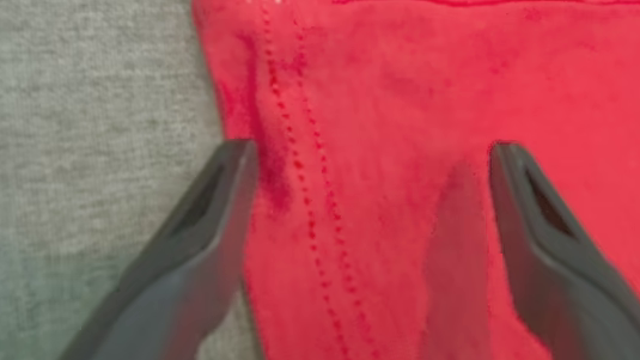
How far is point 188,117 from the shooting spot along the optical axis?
100 mm

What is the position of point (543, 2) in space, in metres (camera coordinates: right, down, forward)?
(0.051, -0.040, 0.126)

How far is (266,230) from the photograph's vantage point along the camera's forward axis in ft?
0.336

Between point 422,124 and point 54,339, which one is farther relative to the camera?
point 422,124

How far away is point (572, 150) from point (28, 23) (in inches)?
4.23

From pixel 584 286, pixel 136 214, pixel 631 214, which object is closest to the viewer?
pixel 584 286

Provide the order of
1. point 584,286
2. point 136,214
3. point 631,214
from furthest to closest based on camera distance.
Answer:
point 631,214
point 136,214
point 584,286

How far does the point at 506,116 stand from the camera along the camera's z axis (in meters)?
0.119

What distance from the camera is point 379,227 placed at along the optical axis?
0.107 meters

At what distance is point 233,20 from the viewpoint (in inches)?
4.08

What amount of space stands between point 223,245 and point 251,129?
27 millimetres

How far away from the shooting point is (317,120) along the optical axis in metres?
0.106

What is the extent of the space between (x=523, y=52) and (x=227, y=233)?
0.077 m

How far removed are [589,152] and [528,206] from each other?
4.6cm

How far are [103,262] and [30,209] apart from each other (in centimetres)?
1.4

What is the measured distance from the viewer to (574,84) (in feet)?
0.413

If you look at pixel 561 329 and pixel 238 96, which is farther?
pixel 238 96

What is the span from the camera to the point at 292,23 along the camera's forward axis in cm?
10.7

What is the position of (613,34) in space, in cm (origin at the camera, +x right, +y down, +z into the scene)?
(6.9, -3.4, 13.2)

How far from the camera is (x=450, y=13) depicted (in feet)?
0.386

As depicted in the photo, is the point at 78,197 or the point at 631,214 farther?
the point at 631,214

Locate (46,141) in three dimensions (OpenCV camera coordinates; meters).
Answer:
(-0.043, -0.006, 0.093)
